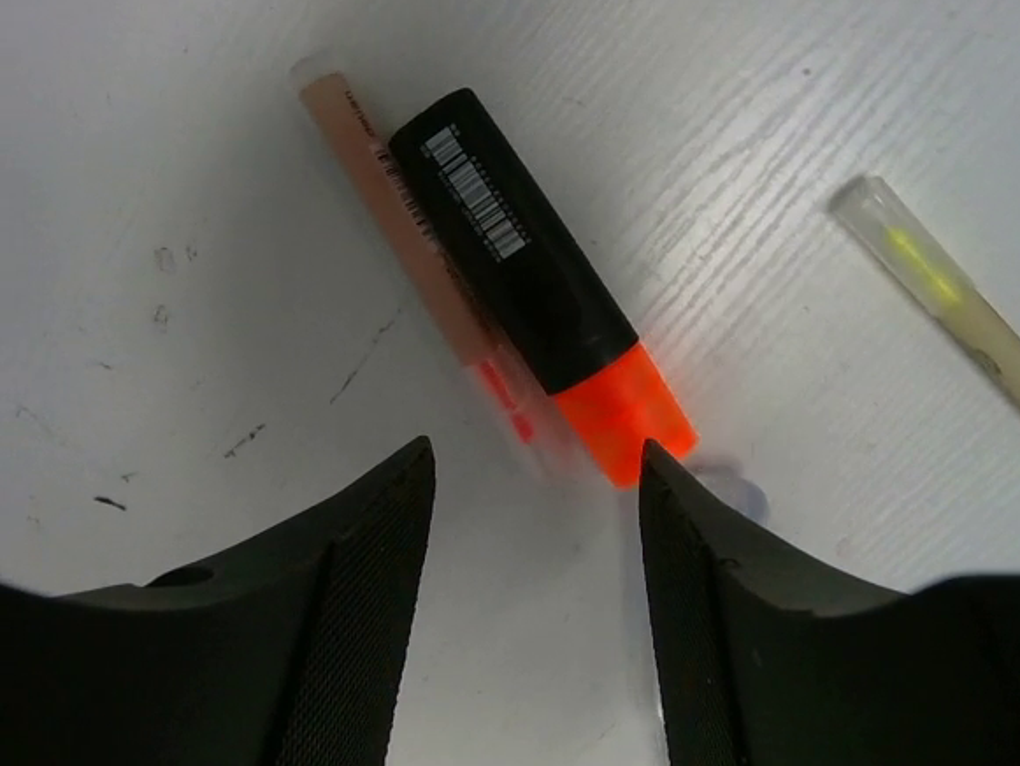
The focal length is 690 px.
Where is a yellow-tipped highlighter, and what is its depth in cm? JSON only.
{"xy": [871, 211], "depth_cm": 17.0}
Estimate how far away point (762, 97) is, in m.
0.165
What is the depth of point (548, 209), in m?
0.165
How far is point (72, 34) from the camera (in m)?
0.163
